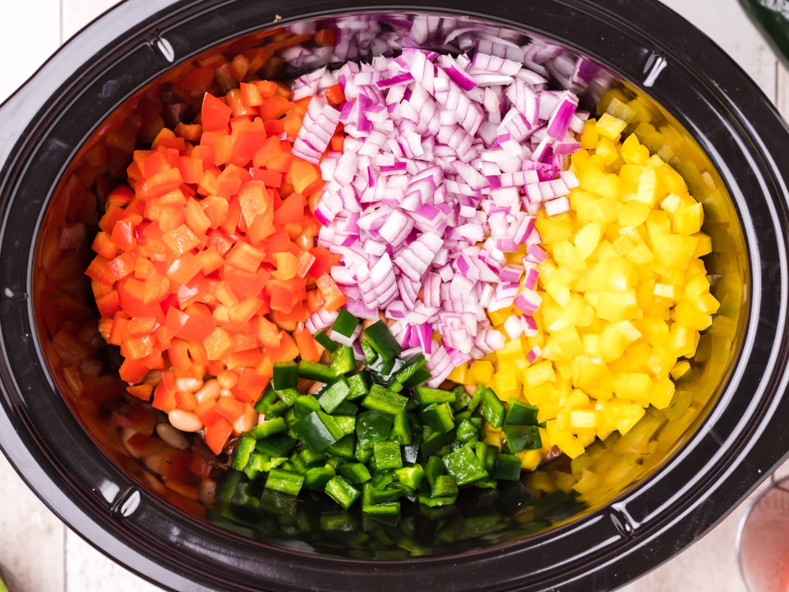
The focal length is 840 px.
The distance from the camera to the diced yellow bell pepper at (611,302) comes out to 364 mm.
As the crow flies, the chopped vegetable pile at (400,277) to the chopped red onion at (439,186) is 45 mm.
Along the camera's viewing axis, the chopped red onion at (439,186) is 377 mm out.
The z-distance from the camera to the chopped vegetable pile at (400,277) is 385 mm.
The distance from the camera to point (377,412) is 375 mm.
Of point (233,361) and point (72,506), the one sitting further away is point (233,361).
